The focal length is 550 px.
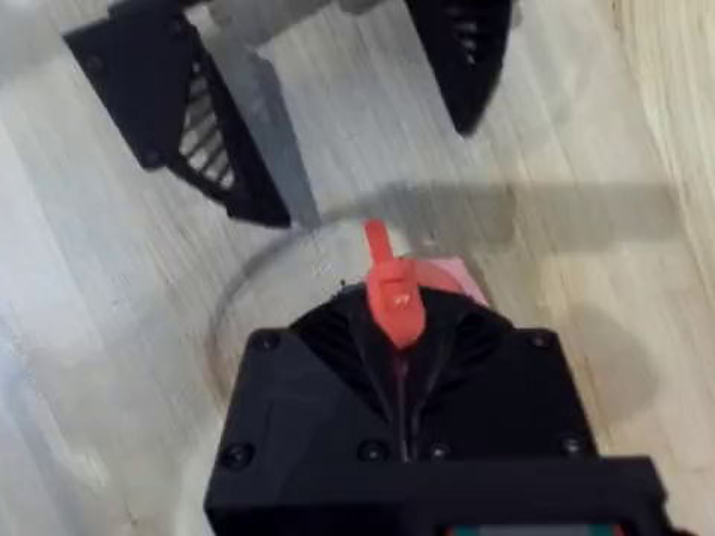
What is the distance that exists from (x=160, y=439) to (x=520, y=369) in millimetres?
242

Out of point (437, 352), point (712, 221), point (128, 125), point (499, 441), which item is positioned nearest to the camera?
point (499, 441)

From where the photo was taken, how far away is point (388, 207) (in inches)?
11.48

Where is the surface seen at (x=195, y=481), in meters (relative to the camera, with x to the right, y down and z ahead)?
(-0.092, 0.123, 0.323)

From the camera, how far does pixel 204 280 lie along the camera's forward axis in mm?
308

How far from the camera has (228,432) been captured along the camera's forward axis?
138 mm

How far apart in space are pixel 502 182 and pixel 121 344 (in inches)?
9.03

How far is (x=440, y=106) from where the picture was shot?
11.11 inches

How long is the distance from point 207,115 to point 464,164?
131mm

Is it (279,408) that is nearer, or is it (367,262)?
(279,408)

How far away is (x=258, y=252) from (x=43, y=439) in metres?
0.168

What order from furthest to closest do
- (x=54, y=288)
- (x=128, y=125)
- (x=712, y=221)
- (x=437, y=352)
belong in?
(x=54, y=288), (x=712, y=221), (x=128, y=125), (x=437, y=352)

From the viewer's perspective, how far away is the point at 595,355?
28.8 centimetres

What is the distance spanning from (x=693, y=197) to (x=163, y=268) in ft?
0.943

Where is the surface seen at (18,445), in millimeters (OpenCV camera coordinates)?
(-195, 103, 332)

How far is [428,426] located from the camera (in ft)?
0.455

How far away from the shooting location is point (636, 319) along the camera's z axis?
11.17 inches

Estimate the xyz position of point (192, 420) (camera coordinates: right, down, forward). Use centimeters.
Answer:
(-9.3, 8.7, 31.8)

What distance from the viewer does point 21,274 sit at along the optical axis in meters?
0.319

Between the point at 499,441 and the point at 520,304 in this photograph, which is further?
the point at 520,304

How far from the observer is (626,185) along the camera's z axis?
0.906 ft

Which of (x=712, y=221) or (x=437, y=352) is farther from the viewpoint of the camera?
(x=712, y=221)

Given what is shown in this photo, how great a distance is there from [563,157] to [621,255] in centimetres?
6.1
